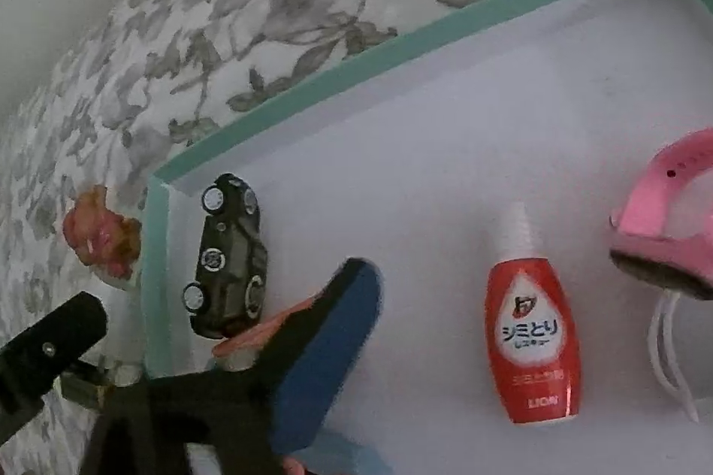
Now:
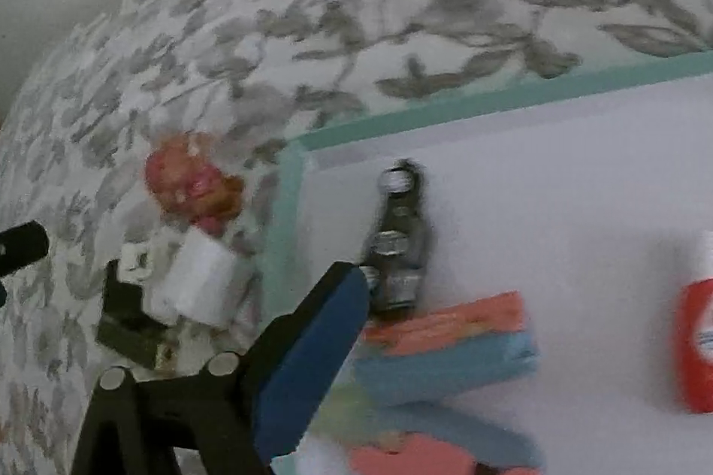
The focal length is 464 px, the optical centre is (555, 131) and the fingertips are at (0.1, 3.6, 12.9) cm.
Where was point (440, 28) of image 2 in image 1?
[279, 34]
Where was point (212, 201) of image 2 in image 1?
[113, 246]
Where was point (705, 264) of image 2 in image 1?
[509, 243]
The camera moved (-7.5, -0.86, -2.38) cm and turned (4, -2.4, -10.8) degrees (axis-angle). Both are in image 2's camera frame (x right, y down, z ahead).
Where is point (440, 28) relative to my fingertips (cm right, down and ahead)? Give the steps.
Same point in image 1: (279, 34)
Lens distortion: too large to triangulate
Depth ≈ 28.0 cm
Right of the camera ≈ -7.2 cm
Down from the camera ≈ -6.4 cm
Offset = (right, down, depth) − fingertips = (-7.2, -6.4, 28.0) − (0.1, 3.6, 12.9) = (-7.3, -10.0, 15.1) cm
Would closing now pinch that exact spot? no
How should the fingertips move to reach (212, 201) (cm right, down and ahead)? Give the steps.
Same point in image 1: (113, 246)
Lens distortion: too large to triangulate
Depth ≈ 20.7 cm
Right of the camera ≈ -19.4 cm
Down from the camera ≈ 3.9 cm
Offset = (right, down, depth) − fingertips = (-19.4, 3.9, 20.7) − (0.1, 3.6, 12.9) = (-19.5, 0.3, 7.8) cm
Would closing now pinch that exact spot? no
